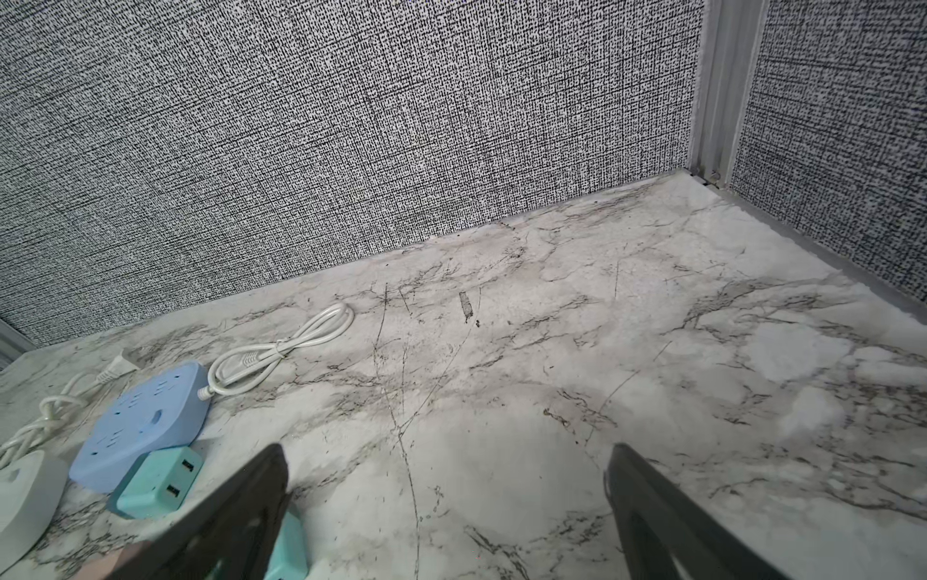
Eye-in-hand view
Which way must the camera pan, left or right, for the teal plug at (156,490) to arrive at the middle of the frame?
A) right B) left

B

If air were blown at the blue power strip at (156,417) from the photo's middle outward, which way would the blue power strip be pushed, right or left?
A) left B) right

A

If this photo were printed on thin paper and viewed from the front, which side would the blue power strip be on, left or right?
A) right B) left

B

